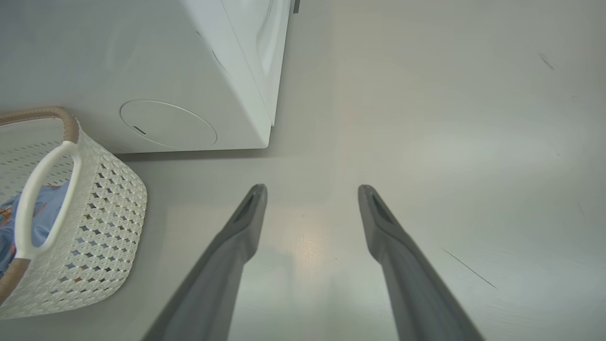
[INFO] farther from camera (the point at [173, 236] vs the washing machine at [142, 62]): The point at [173, 236].
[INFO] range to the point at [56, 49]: 7.5 inches.
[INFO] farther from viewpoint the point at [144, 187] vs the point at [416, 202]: The point at [144, 187].
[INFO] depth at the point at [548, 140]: 11.6 inches.
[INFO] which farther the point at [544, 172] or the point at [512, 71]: The point at [512, 71].
